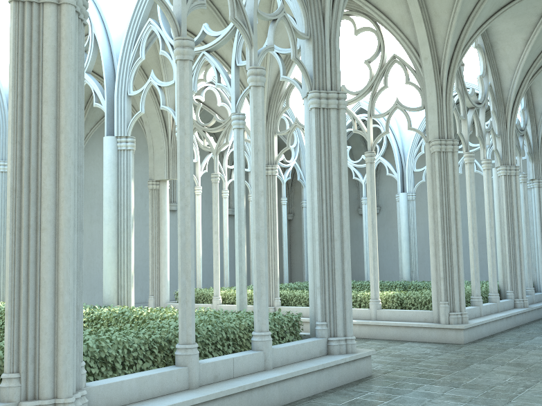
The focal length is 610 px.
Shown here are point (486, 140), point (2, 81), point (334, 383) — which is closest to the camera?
point (334, 383)

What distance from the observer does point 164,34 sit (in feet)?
36.3

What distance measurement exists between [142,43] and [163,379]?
734cm

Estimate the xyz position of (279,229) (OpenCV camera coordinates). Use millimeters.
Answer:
(399, 1300, 29500)

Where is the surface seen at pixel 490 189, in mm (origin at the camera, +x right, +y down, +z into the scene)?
(5342, -319, 14979)

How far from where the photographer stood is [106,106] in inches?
463

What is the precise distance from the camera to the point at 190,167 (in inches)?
256

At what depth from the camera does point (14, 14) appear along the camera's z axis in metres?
5.06

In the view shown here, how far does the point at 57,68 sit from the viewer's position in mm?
5111

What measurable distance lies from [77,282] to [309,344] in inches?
148

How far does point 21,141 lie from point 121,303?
6746 mm

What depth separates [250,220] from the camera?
2110 cm

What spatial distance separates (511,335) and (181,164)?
9417mm

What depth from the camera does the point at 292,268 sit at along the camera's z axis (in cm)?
2998

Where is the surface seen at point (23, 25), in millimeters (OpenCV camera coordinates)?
(-2050, -1466, 5086)

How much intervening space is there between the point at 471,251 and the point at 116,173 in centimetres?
793

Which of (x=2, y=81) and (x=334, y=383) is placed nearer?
(x=334, y=383)

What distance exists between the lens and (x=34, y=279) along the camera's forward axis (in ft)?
16.1

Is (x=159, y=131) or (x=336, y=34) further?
(x=159, y=131)

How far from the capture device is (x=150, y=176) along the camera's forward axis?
57.6 ft

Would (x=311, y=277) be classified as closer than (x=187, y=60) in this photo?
No

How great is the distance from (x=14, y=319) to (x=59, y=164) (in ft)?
4.19

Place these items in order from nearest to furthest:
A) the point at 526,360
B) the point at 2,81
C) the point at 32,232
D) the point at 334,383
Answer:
the point at 32,232, the point at 334,383, the point at 526,360, the point at 2,81
